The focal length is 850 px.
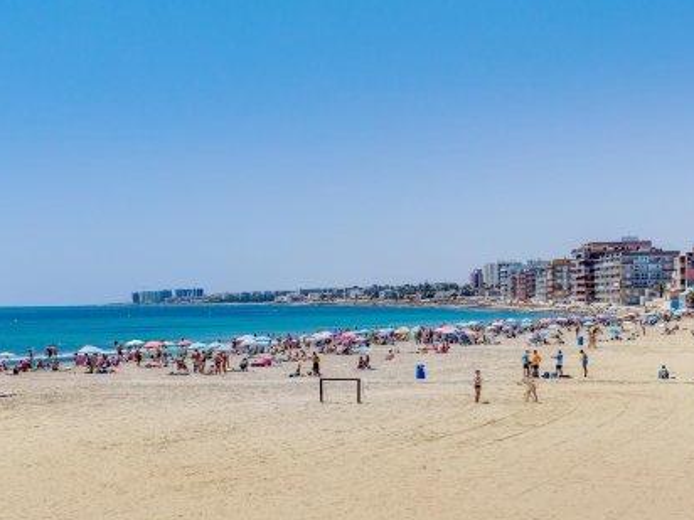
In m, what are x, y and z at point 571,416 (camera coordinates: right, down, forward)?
(6.27, 4.37, 23.57)

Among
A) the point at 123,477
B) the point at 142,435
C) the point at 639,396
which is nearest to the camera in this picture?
the point at 123,477

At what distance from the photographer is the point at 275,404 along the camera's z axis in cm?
2918

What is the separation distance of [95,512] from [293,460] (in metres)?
5.11

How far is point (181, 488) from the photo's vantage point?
16.0 m

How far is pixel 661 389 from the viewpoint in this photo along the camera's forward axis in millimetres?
30071

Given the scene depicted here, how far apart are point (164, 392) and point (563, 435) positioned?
1930 centimetres

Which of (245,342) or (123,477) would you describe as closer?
(123,477)

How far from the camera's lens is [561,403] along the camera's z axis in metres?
26.7

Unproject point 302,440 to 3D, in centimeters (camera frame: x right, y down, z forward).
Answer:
(-109, 444, 2106)

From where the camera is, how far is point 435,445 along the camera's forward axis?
19.7 m

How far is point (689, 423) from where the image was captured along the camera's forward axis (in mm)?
21762

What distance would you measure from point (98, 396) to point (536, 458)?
70.8ft

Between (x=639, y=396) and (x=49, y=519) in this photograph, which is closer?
(x=49, y=519)

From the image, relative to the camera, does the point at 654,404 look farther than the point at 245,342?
No

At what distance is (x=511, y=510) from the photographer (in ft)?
44.5

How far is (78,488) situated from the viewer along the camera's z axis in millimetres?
16221

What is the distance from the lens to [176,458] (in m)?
19.2

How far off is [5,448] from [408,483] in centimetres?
1097

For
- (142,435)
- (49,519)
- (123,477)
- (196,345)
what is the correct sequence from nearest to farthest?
(49,519) < (123,477) < (142,435) < (196,345)

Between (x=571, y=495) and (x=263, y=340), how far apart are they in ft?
158

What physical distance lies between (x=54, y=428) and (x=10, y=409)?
6.04 metres

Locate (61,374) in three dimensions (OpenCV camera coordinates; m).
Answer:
(-15.46, 6.22, 46.90)
